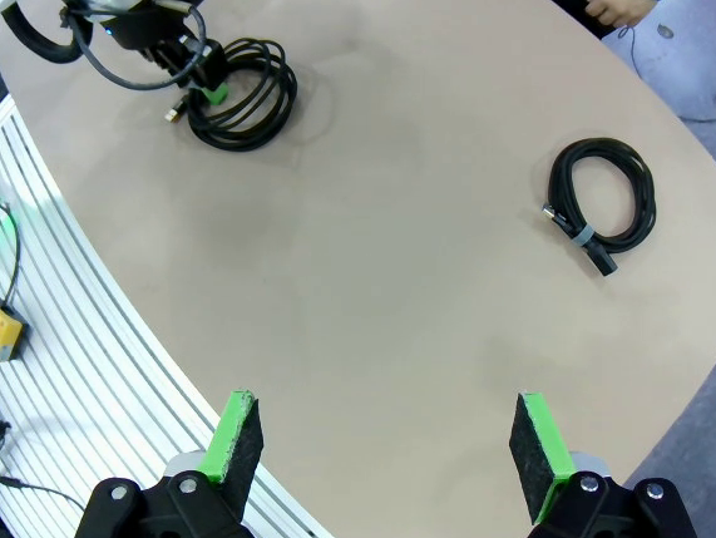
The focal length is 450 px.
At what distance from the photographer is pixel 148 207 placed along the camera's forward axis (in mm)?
447

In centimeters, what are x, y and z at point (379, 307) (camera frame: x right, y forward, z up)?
(1.9, 41.5, -3.6)

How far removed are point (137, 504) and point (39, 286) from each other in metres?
0.70

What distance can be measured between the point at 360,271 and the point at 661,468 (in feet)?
4.65

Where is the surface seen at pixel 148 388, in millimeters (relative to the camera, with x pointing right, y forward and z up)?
(-289, 562, -160)

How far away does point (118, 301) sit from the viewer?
58.3 centimetres

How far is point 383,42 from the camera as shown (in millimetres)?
461

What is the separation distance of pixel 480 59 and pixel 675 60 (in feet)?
5.29

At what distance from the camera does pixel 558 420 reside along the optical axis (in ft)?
1.27

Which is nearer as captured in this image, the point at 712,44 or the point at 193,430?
the point at 193,430

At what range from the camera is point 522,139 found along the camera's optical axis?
433 mm

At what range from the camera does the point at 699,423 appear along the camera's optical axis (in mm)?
1173

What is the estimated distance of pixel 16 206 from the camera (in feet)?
2.06

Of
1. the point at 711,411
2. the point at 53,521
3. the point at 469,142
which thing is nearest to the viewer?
the point at 469,142

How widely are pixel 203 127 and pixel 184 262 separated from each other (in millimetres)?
140

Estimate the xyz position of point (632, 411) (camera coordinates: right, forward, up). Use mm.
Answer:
(276, 381, -142)

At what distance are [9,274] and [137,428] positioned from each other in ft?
1.19

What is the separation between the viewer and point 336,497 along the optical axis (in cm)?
38.8

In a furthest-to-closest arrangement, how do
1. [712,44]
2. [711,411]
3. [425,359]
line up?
1. [712,44]
2. [711,411]
3. [425,359]

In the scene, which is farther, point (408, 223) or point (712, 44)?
point (712, 44)

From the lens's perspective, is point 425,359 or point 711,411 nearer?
point 425,359

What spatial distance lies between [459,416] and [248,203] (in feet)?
0.94

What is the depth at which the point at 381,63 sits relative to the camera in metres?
0.46
